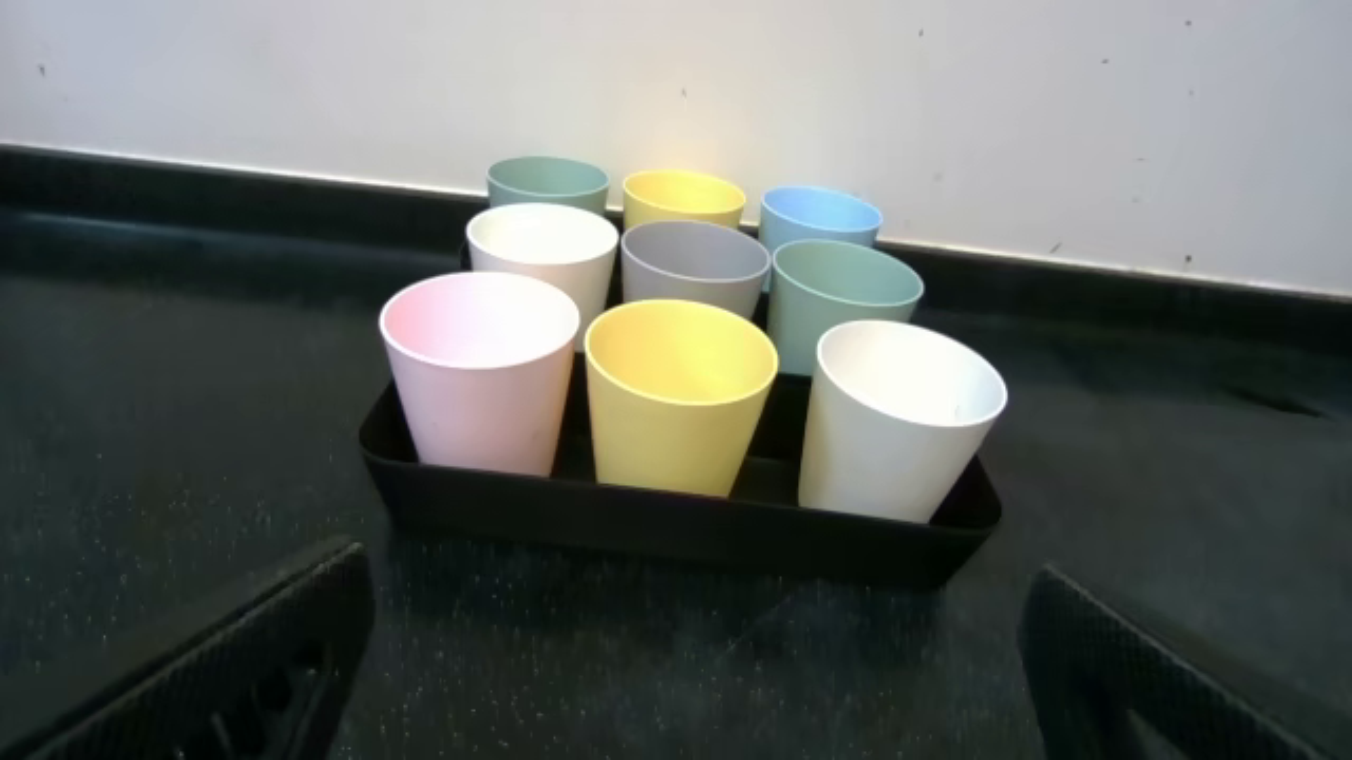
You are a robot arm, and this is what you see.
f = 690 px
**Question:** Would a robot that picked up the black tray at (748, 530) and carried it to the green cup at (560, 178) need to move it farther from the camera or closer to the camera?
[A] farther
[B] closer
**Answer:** A

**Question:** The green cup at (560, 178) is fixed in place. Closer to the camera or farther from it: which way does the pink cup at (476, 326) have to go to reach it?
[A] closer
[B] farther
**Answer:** B

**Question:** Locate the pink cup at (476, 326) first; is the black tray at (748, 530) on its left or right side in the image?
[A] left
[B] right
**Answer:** B

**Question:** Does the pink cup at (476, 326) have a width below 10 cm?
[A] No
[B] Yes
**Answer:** B

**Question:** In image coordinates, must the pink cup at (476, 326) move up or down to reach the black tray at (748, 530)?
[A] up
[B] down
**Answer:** B

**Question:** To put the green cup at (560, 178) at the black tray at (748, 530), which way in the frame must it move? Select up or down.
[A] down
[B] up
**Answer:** A

